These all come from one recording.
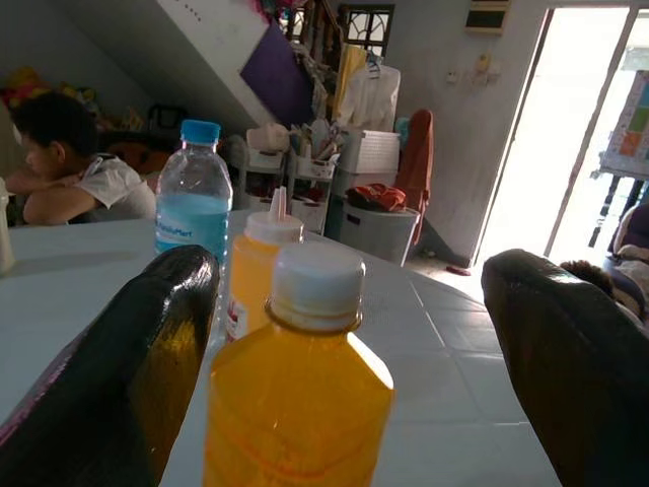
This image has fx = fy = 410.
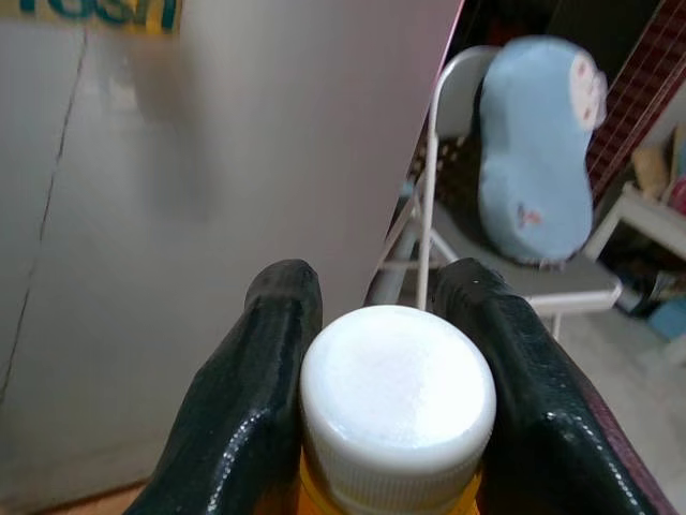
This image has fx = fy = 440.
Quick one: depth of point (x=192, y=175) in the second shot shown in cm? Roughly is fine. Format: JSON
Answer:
{"value_cm": 35}
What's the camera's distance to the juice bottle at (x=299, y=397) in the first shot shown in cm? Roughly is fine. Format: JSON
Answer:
{"value_cm": 12}
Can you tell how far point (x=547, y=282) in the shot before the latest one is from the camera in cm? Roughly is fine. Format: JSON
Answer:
{"value_cm": 8}
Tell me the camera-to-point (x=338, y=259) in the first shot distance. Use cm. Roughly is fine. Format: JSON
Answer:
{"value_cm": 13}
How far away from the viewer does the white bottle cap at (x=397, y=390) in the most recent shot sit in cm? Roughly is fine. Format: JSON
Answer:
{"value_cm": 6}
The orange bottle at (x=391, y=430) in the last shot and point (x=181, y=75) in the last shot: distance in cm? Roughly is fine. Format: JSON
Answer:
{"value_cm": 30}
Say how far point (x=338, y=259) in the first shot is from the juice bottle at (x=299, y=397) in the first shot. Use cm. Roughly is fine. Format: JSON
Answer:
{"value_cm": 4}
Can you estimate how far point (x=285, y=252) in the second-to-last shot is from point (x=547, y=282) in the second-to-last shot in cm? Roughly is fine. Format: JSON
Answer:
{"value_cm": 8}
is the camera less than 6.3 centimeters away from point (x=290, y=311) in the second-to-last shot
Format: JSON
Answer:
{"value": false}
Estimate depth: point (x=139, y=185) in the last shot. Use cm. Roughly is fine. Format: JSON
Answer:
{"value_cm": 33}
